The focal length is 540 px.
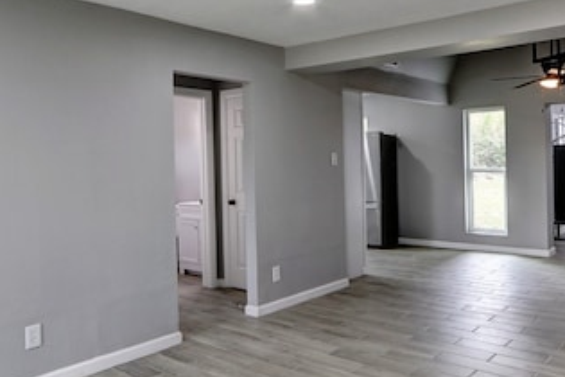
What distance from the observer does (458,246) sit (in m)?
8.22

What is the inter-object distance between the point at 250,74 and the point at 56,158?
192cm

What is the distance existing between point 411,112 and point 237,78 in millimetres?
4660

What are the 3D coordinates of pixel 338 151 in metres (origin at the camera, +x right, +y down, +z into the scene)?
(0.59, -0.40, 5.80)

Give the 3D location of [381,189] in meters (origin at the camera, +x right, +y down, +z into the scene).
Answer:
(1.53, 0.00, 8.42)

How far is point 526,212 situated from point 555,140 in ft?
8.95

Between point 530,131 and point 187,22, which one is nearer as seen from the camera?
point 187,22

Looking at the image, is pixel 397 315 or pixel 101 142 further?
pixel 397 315

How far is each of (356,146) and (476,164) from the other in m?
2.87

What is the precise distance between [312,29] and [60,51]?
195cm

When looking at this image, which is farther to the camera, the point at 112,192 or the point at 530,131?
the point at 530,131

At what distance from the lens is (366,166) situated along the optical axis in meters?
8.47

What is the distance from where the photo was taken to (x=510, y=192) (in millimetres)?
7721

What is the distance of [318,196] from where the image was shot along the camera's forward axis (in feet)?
18.2

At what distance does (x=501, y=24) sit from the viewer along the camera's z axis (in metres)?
3.74

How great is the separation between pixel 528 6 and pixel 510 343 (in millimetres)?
2394

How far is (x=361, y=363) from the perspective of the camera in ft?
12.2

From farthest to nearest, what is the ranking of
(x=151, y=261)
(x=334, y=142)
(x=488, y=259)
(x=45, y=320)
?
1. (x=488, y=259)
2. (x=334, y=142)
3. (x=151, y=261)
4. (x=45, y=320)

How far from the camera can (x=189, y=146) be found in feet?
21.3

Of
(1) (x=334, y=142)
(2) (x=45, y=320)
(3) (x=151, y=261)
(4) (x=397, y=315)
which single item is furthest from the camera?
(1) (x=334, y=142)

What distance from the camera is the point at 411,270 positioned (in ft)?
22.2

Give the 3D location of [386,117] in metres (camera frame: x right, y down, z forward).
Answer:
(1.72, -1.18, 8.94)

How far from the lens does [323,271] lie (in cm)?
562
